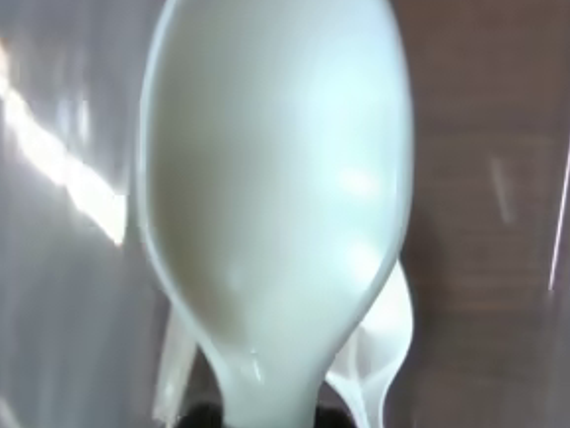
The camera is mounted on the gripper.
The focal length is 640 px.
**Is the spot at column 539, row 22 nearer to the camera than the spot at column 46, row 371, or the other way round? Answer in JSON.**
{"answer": "spot at column 539, row 22"}

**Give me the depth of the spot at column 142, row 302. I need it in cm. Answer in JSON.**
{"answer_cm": 22.1}

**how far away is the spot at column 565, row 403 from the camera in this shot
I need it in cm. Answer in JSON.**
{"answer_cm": 18.4}

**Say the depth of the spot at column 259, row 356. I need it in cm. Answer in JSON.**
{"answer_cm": 8.8}

